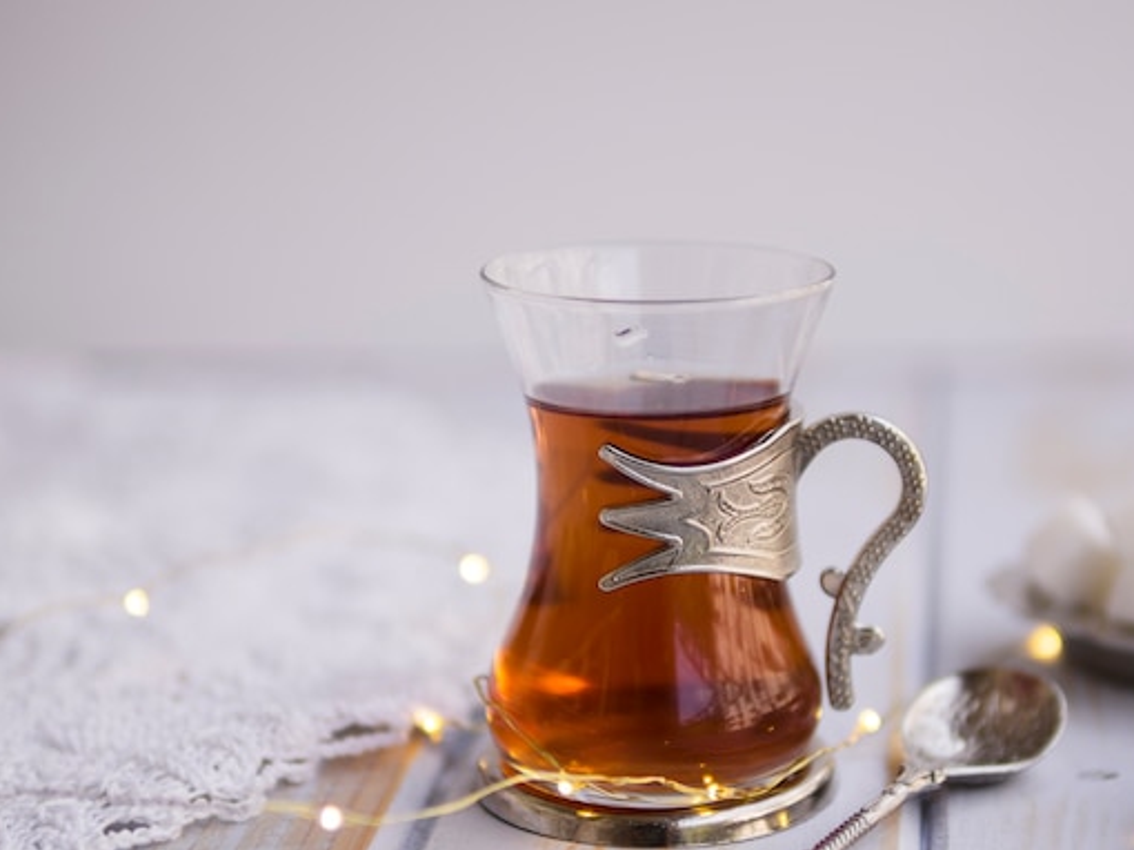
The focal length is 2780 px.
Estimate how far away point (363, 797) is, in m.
0.491
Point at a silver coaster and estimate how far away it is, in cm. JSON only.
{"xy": [661, 822], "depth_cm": 46.1}
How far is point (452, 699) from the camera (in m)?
0.528
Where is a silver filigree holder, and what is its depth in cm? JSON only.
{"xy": [754, 548], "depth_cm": 46.9}
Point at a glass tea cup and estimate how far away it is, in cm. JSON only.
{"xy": [672, 524], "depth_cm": 46.0}
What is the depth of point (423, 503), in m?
0.672
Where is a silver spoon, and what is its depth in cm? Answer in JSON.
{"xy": [930, 757], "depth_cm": 49.1}
